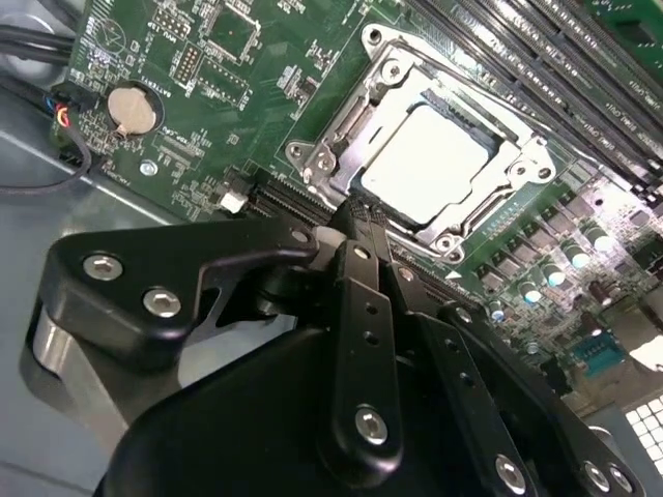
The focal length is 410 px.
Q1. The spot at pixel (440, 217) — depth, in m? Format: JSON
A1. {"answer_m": 0.187}

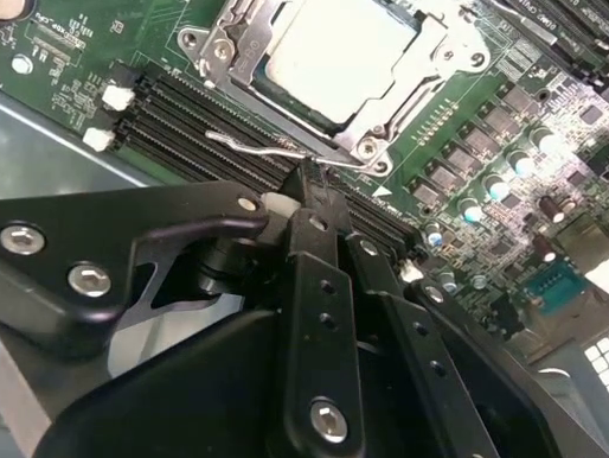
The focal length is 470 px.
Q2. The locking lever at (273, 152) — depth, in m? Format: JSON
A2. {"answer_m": 0.198}

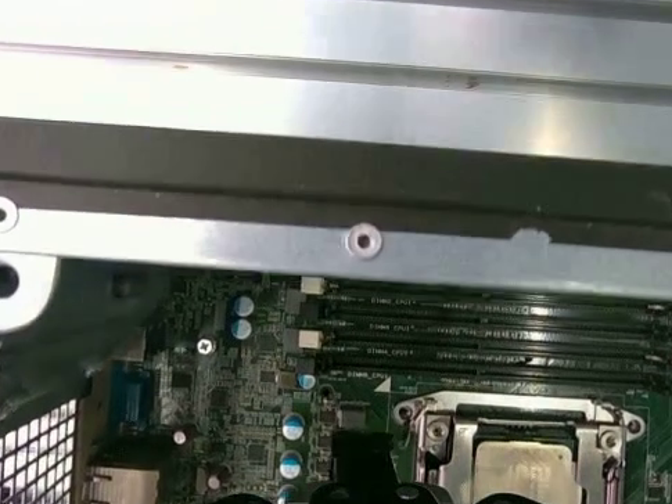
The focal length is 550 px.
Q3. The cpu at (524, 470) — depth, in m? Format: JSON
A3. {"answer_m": 0.217}

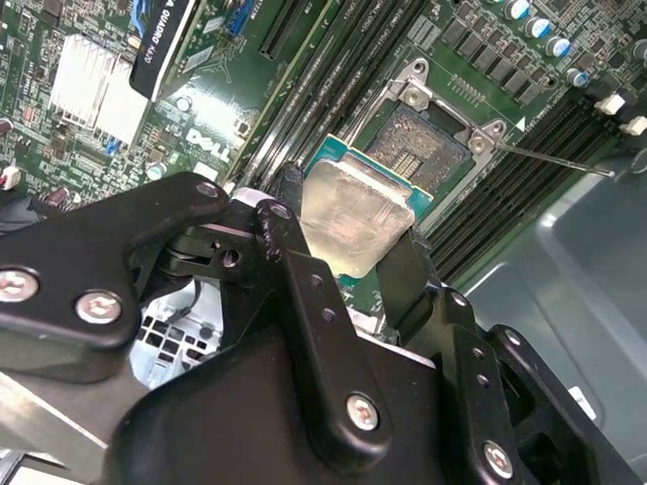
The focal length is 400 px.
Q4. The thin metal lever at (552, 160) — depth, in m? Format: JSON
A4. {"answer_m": 0.221}

